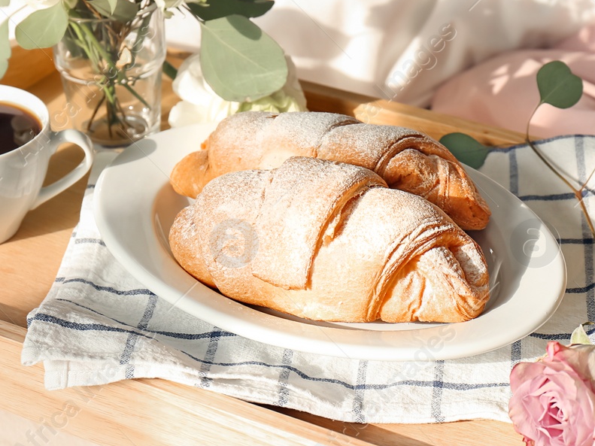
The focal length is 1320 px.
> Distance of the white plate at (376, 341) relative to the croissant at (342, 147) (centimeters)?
They're about 10.6cm apart.
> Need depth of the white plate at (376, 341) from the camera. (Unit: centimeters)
About 61.0cm.
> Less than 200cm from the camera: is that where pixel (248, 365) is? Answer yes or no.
yes
